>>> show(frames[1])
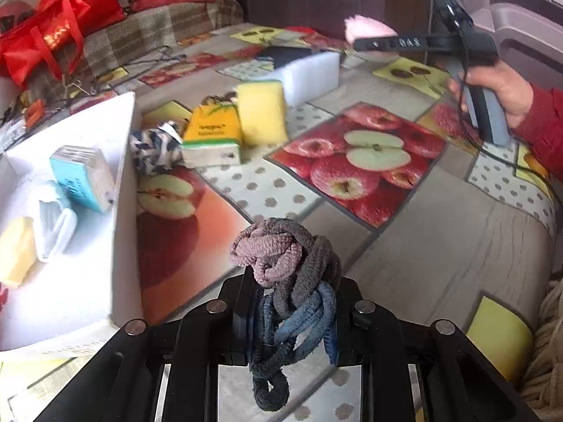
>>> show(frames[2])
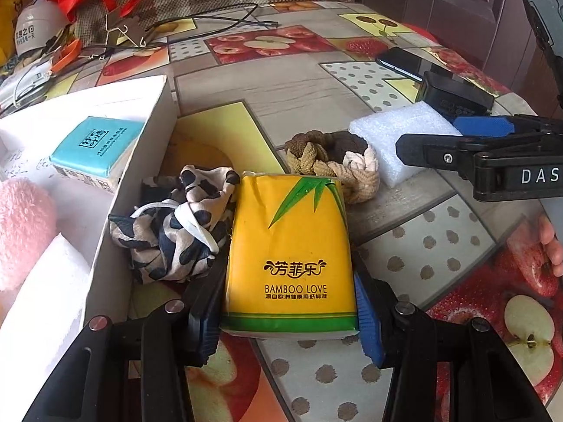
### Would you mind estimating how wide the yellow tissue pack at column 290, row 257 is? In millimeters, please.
47mm

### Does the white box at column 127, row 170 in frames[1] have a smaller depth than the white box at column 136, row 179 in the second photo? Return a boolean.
False

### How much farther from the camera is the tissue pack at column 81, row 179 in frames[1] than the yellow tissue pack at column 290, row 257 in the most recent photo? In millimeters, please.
66mm

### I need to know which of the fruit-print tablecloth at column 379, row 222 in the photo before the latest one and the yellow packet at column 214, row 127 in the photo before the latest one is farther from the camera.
The yellow packet

